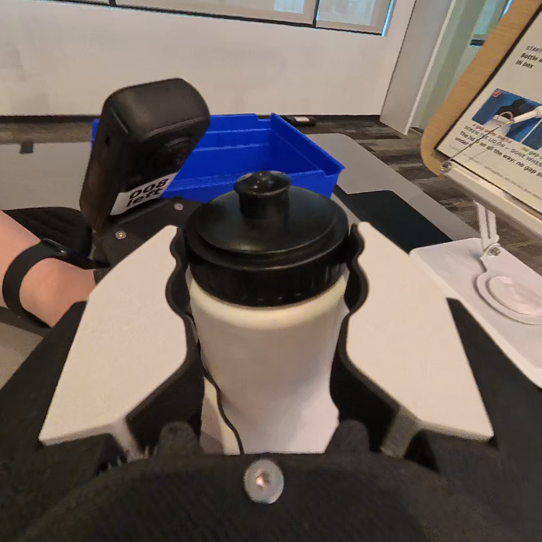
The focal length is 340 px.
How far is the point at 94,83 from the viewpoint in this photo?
2351mm

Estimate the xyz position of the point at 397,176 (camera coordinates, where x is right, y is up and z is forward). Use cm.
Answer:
(25.4, 19.1, 66.3)

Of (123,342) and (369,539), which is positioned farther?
(123,342)

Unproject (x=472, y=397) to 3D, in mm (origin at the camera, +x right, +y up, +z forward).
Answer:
(39, -24, 68)

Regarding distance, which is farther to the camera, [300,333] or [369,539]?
[300,333]

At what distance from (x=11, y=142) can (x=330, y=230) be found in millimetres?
2731

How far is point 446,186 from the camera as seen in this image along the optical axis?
239.9 centimetres

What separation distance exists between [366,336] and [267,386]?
0.073m

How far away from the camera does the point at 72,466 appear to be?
0.191ft

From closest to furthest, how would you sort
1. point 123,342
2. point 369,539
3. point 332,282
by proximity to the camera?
1. point 369,539
2. point 123,342
3. point 332,282

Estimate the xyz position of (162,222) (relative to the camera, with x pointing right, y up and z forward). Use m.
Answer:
(-0.065, 0.030, 0.201)

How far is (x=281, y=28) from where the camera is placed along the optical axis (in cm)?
256.3

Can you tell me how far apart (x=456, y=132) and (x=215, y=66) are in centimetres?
271.9

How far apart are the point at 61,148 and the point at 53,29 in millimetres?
2257

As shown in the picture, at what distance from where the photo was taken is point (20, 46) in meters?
2.074

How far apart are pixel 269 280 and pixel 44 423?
68mm

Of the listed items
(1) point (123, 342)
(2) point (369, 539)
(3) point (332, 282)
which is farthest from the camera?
(3) point (332, 282)

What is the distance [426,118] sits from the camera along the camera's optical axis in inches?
130.73

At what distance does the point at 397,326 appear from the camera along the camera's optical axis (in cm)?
8.4

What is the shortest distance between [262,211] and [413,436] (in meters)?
0.081

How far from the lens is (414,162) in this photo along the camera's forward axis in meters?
2.691

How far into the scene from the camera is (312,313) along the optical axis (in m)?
0.122

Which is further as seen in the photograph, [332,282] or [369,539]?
[332,282]
